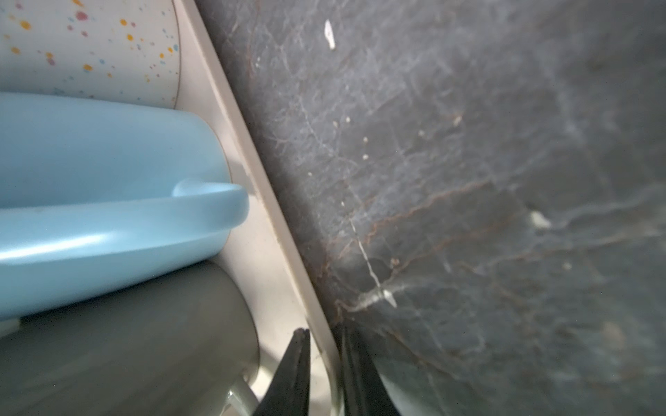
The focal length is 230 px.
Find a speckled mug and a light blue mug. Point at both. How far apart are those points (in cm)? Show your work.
Speckled mug: pixel (98, 49), depth ≈ 10.2 cm
Light blue mug: pixel (123, 202), depth ≈ 6.3 cm
Offset across the image ≈ 7.8 cm
Depth offset = 10.2 - 6.3 = 3.9 cm
Total distance = √(offset across the image² + depth offset²) = √(7.8² + 3.9²) = 8.7 cm
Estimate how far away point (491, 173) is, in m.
0.062
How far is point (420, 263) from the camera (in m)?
0.076
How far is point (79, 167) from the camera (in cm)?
7.9
